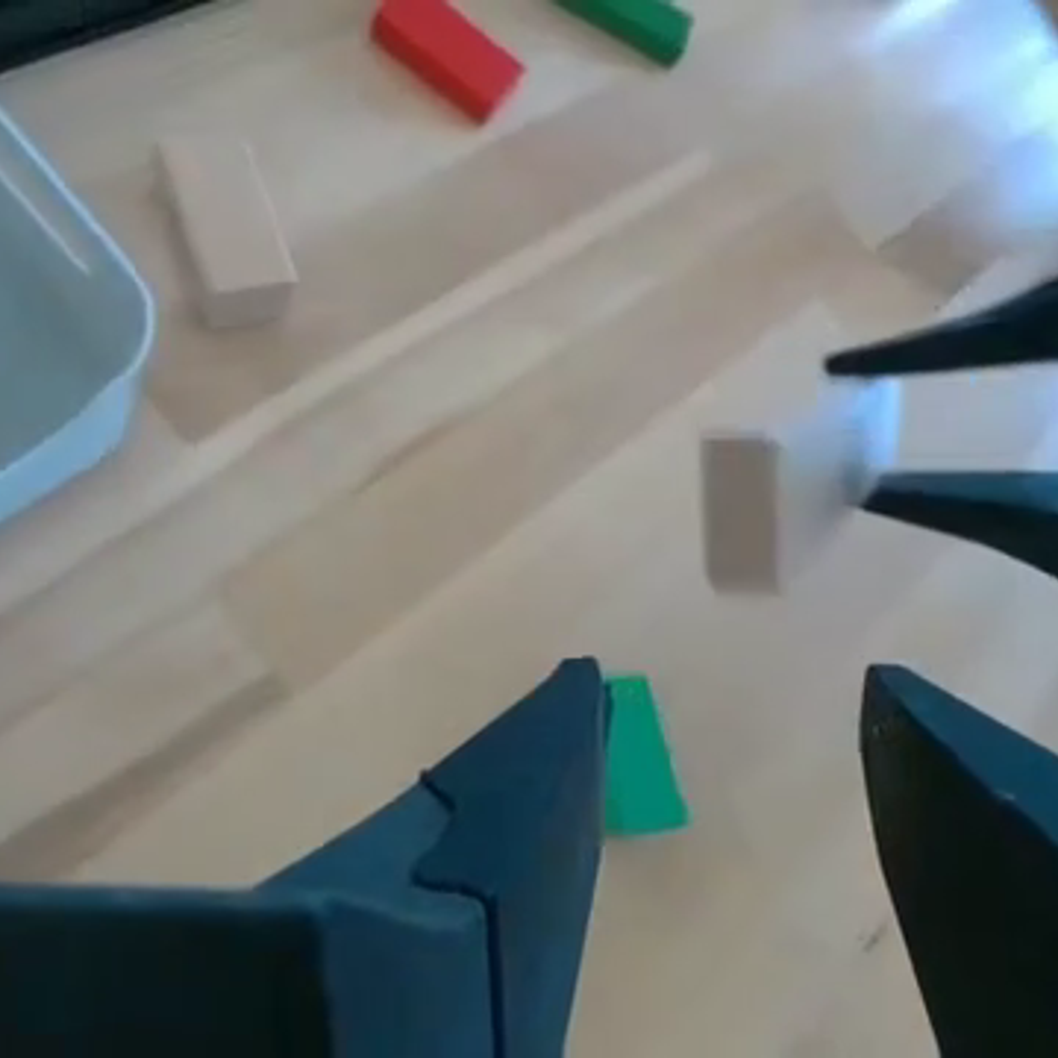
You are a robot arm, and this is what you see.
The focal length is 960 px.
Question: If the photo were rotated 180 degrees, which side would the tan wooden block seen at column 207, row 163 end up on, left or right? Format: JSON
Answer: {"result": "right"}

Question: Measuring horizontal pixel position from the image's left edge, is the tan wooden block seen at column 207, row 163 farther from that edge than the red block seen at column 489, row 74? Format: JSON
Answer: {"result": "no"}

